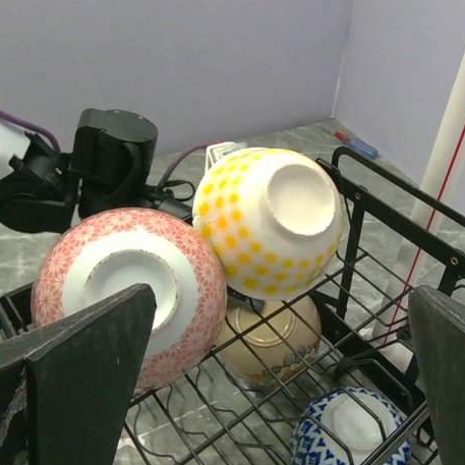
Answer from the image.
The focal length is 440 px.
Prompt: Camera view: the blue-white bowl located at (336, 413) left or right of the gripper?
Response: right

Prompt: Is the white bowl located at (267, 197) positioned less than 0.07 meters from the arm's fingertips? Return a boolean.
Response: false

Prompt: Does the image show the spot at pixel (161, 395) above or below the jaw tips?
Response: below

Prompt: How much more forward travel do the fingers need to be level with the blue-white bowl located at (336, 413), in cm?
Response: about 5.4 centimeters

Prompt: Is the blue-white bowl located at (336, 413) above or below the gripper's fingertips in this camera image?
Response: below

